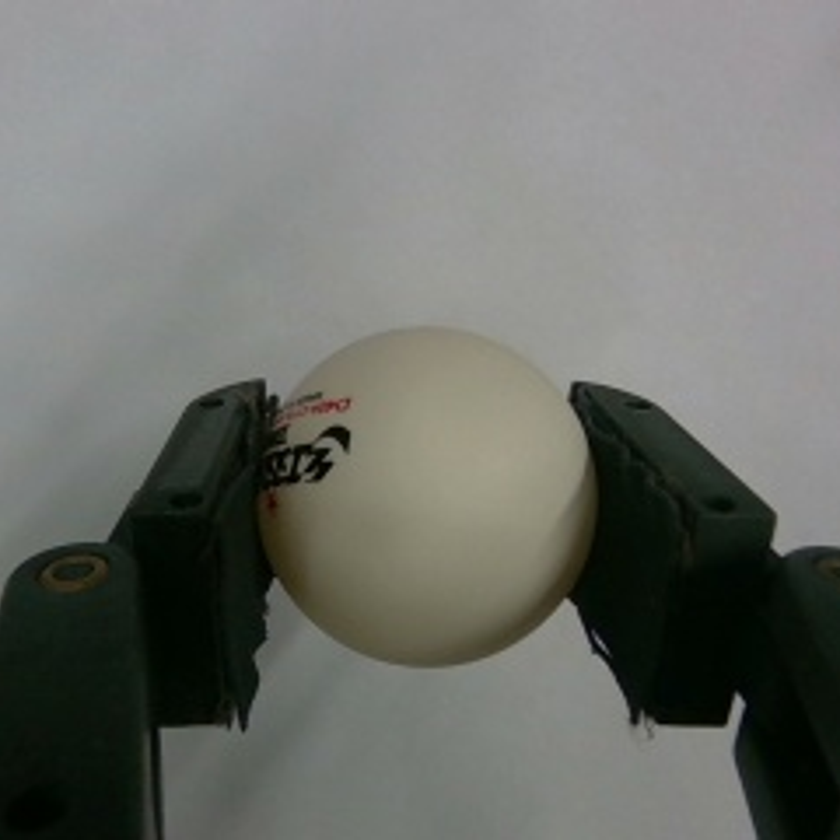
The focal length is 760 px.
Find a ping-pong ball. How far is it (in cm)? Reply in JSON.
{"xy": [432, 491], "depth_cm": 7.0}
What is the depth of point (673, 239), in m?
0.19
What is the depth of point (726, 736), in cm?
16.6
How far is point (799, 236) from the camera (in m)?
0.19
